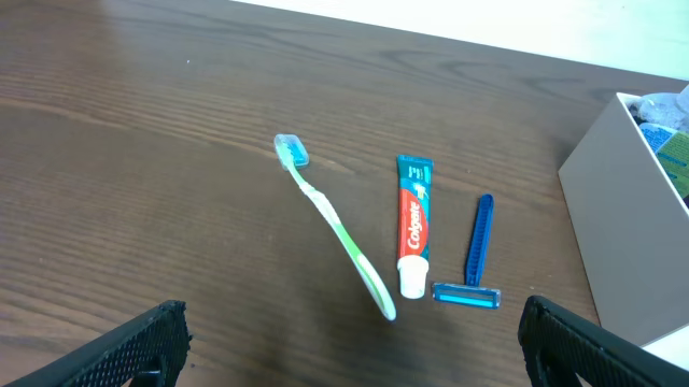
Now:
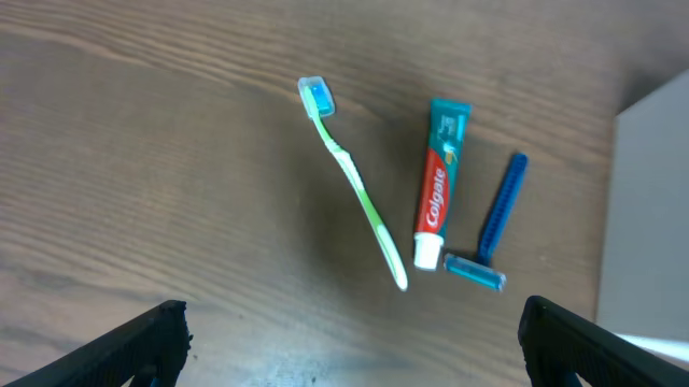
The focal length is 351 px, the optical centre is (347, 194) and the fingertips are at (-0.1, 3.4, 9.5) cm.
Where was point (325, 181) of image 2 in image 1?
[299, 221]
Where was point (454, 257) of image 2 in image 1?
[442, 284]
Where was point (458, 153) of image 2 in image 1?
[428, 192]
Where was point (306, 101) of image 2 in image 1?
[281, 153]
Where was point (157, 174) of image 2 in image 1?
[116, 215]
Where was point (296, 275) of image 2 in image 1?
[266, 313]
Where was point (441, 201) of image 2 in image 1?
[420, 228]
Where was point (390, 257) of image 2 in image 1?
[373, 284]
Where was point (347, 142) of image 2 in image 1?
[321, 186]
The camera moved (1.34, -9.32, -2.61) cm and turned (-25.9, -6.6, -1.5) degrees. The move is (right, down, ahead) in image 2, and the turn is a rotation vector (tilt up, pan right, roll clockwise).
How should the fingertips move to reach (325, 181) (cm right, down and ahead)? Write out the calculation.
Match in image 1: (299, 221)
Lens distortion: small
Without the rotation = (299, 221) rotated by (25.9, 6.6, 1.5) degrees = (340, 55)
Shift in y = 55 - 181 = -126 px
Pixels from centre = 55 - 194 = -139 px
Depth = (focal length * move down - pixels from centre * move ahead) / shift = (351 * (-9.32) - (-139) * (-2.61)) / (-126) = (-3271.32 - 362.79) / (-126) = -3634.11 / (-126) = 28.8 cm
Right of the camera = (x - centre x) * depth / focal length = (325 - 347) * 28.8 / 351 = -1.8 cm
Down from the camera = (y - centre y) * depth / focal length = (181 - 194) * 28.8 / 351 = -1.1 cm
From the fingertips = (right, down, depth) - fingertips = (-1.8, -1.1, 28.8) - (-0.1, 3.4, 9.5) = (-1.7, -4.5, 19.3) cm
Would the fingertips close on that exact spot? no
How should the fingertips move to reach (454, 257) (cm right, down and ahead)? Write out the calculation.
Match in image 1: (442, 284)
Lens distortion: small
Without the rotation = (442, 284) rotated by (25.9, 6.6, 1.5) degrees = (486, 126)
Shift in y = 126 - 257 = -131 px
Pixels from centre = 126 - 194 = -68 px
Depth = (focal length * move down - pixels from centre * move ahead) / shift = (351 * (-9.32) - (-68) * (-2.61)) / (-131) = (-3271.32 - 177.48) / (-131) = -3448.8 / (-131) = 26.3 cm
Right of the camera = (x - centre x) * depth / focal length = (454 - 347) * 26.3 / 351 = 8.0 cm
Down from the camera = (y - centre y) * depth / focal length = (257 - 194) * 26.3 / 351 = 4.7 cm
From the fingertips = (right, down, depth) - fingertips = (8.0, 4.7, 26.3) - (-0.1, 3.4, 9.5) = (8.1, 1.3, 16.8) cm
Would the fingertips close on that exact spot? no
